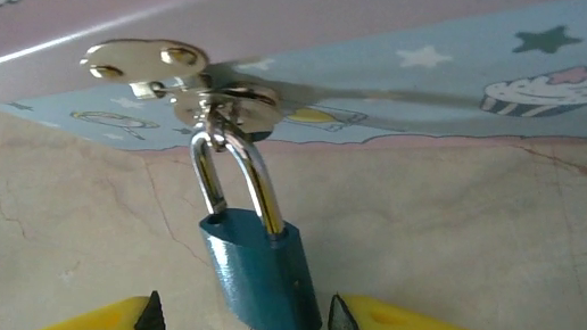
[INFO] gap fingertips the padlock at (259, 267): 0.013 m
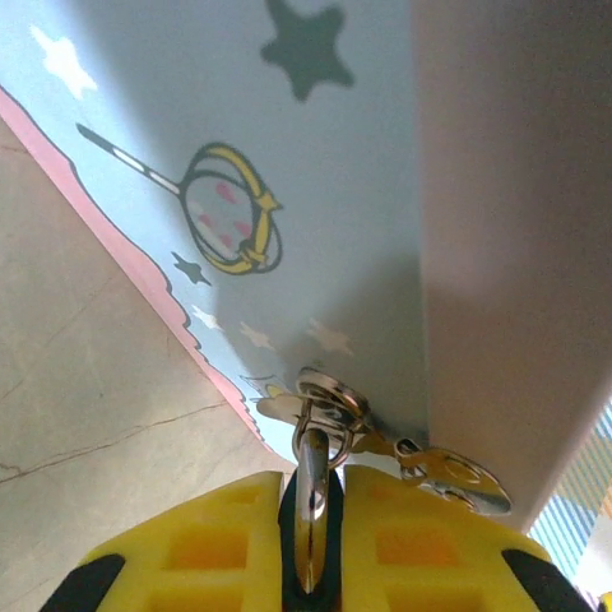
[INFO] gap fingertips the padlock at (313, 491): 0.019 m
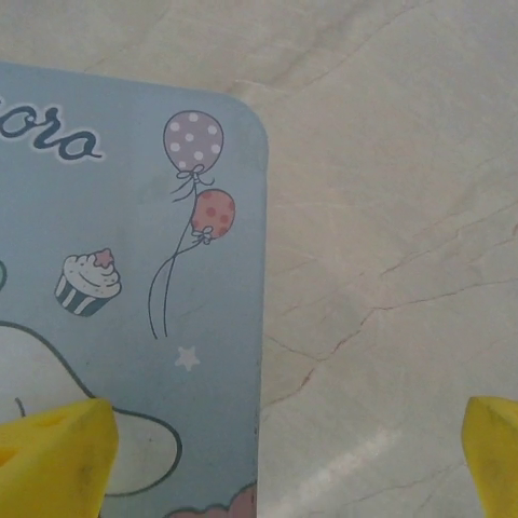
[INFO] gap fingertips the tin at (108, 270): 0.056 m
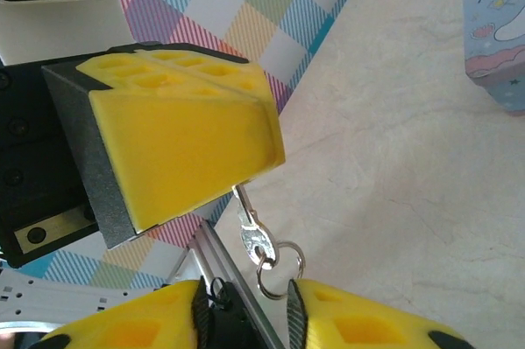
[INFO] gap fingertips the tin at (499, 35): 0.328 m
